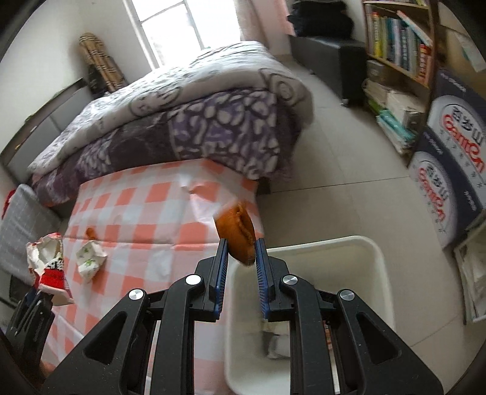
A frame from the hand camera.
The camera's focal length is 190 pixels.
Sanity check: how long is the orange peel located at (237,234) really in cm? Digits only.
4.0
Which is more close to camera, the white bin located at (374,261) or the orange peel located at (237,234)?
orange peel
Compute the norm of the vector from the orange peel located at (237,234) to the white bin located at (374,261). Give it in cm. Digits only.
22.8
